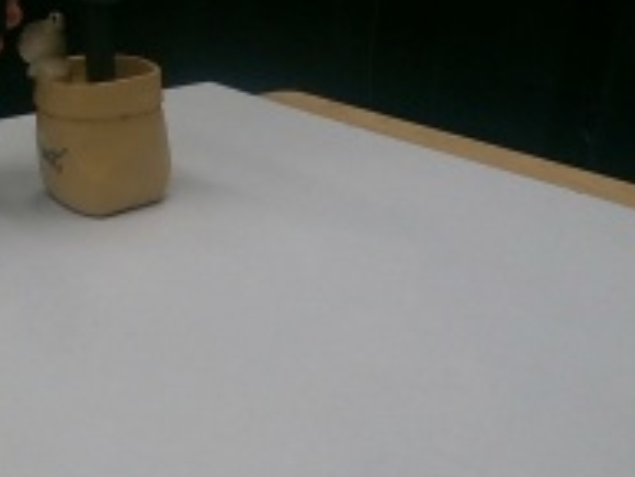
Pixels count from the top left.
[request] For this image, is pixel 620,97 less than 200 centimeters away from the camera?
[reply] yes
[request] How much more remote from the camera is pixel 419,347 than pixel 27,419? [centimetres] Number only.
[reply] 5.4
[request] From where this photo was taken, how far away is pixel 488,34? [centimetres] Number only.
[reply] 160.8
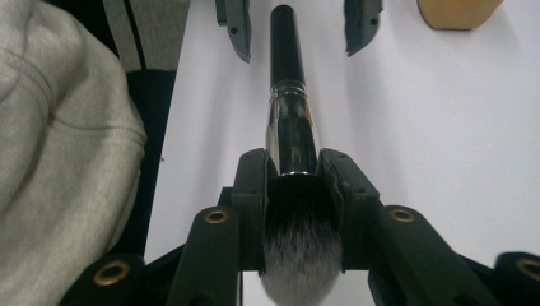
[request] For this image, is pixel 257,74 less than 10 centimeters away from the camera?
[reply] no
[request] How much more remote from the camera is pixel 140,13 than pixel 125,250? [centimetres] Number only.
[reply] 91.6
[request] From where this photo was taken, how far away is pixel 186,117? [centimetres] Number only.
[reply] 23.4
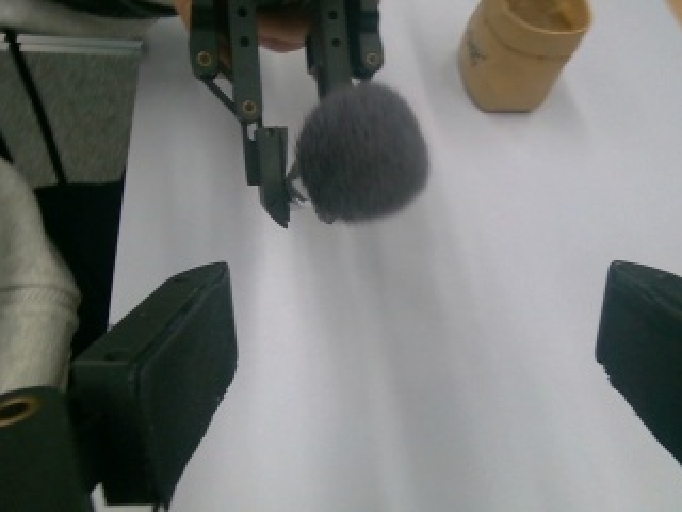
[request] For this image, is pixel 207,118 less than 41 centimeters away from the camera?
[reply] yes
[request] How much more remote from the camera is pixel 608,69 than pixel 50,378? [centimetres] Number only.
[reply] 12.7
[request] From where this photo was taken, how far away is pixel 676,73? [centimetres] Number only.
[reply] 40.4
